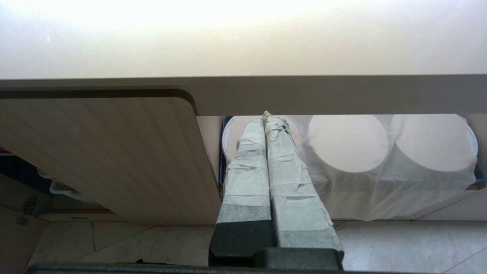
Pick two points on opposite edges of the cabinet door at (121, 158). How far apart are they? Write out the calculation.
Actual size ~ 39.5 cm
Opposite edges: (17, 155), (209, 161)
Apparent size = sqrt((209 - 17)**2 + (161 - 155)**2) = 192 px
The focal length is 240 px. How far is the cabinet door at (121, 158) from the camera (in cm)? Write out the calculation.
Depth = focal length * actual size / apparent size = 240 * 39.5 / 192 = 49.4 cm
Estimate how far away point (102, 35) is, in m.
0.363
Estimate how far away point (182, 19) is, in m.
0.380
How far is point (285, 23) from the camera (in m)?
0.371
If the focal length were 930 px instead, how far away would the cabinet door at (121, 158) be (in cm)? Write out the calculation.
Depth = focal length * actual size / apparent size = 930 * 39.5 / 192 = 191.3 cm
